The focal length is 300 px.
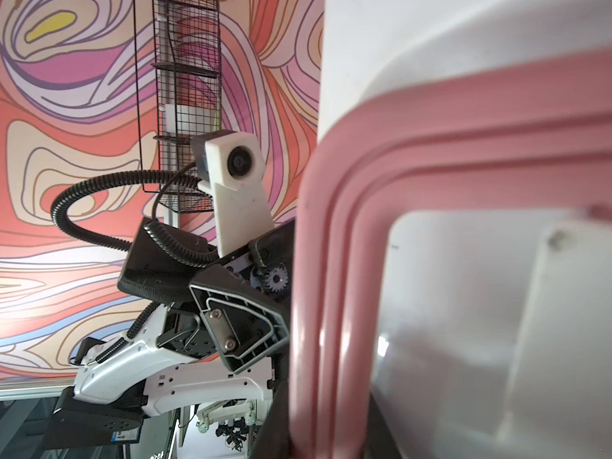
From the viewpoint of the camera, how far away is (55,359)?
0.772 meters

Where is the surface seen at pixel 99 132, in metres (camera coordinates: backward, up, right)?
(-0.651, 0.194, -0.438)

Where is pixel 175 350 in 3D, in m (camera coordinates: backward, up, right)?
(-0.337, -0.125, -0.144)

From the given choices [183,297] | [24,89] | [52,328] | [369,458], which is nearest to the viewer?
[369,458]

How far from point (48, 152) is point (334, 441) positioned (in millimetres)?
818

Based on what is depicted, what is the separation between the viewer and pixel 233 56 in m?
0.665

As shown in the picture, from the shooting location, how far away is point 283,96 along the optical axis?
70.7 centimetres

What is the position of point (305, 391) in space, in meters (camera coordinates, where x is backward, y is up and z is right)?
(-0.067, -0.034, 0.000)

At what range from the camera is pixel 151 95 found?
0.649m

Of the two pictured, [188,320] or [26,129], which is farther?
[26,129]

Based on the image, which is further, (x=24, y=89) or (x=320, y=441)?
(x=24, y=89)

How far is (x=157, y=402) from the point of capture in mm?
449

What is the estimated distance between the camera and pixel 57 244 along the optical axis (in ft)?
2.287

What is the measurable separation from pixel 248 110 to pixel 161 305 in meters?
0.488

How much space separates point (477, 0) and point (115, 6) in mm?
776

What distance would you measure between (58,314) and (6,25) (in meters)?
0.575

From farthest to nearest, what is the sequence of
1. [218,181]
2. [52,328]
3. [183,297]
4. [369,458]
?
[52,328] > [183,297] > [218,181] > [369,458]

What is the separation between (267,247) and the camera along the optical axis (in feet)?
0.744

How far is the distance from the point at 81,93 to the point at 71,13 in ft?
0.443

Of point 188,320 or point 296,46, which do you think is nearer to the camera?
point 188,320

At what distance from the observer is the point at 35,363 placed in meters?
0.765

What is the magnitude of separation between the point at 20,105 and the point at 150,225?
61.0 centimetres

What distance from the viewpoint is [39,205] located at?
0.668 m
